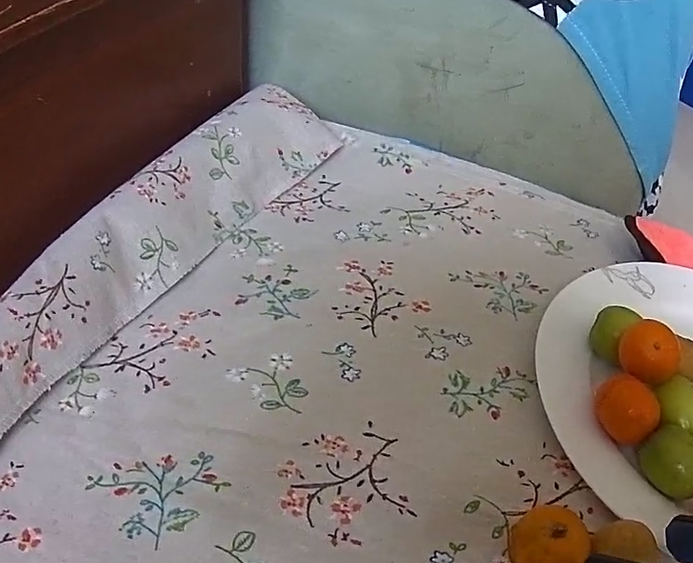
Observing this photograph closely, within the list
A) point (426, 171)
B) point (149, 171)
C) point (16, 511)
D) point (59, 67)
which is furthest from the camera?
point (426, 171)

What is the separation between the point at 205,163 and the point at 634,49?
0.287m

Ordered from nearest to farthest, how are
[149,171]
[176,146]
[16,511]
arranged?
[16,511] → [149,171] → [176,146]

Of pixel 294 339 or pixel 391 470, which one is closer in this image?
pixel 391 470

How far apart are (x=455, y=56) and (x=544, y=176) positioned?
0.108 metres

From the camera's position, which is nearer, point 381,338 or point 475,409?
point 475,409

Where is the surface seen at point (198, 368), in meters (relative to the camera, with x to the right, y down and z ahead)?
(-0.069, 0.040, 0.300)

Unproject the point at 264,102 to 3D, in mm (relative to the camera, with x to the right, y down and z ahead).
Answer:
(-54, -127, 452)

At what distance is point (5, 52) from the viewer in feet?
0.817

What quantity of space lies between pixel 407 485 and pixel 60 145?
23.3 centimetres

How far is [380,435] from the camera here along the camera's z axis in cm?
27.7

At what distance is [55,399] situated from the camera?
282 millimetres

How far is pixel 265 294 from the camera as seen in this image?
1.130 feet

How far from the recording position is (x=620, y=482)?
0.854 feet

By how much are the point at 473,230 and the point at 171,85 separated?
0.686 feet

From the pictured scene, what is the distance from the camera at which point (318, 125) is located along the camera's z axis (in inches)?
18.38

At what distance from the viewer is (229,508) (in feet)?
0.795

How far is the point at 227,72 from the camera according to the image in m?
0.461

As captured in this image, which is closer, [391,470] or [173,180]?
[391,470]

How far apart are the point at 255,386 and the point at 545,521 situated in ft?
0.457

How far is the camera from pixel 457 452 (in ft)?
0.901

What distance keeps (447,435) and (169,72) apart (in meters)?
0.272

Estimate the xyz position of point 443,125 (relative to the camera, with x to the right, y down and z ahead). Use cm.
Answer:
(7.2, -11.8, 48.2)
